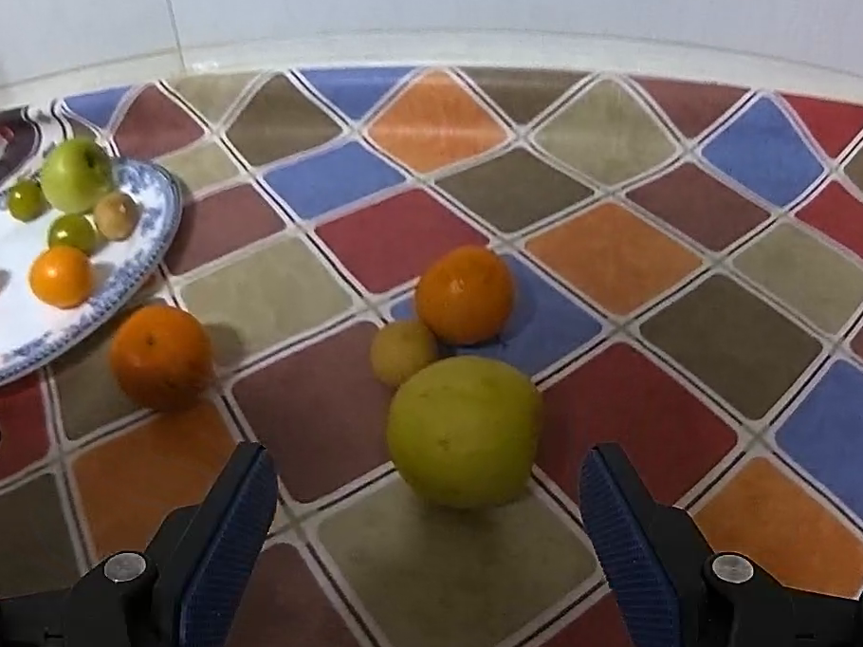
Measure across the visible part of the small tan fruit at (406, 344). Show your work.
Actual size: about 2.6 cm
Edge pixels: (371, 370), (427, 330)
Size in the image = sqrt((427 - 371)^2 + (370 - 330)^2) = 69 px
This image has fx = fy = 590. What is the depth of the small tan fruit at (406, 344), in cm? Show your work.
Depth = focal length * actual size / size in the image = 590 * 2.6 / 69 = 22.2 cm
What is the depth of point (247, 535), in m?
0.095
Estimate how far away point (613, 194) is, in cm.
31.7
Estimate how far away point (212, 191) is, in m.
0.343
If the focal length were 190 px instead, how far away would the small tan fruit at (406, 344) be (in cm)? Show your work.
Depth = focal length * actual size / size in the image = 190 * 2.6 / 69 = 7.2 cm
